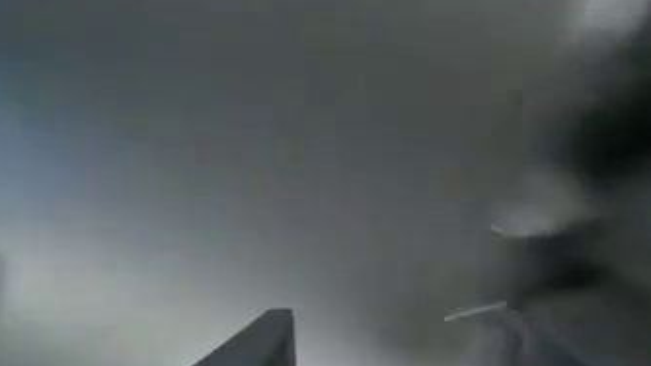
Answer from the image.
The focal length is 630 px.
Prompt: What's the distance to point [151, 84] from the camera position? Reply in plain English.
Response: Point [151, 84] sits about 13.3 inches away.

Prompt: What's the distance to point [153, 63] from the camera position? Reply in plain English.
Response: Point [153, 63] sits about 13.4 inches away.

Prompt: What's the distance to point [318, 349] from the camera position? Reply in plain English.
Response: Point [318, 349] sits about 11.5 inches away.

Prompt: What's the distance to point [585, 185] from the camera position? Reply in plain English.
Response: Point [585, 185] sits about 11.1 inches away.

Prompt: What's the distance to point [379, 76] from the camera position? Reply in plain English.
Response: Point [379, 76] sits about 12.3 inches away.

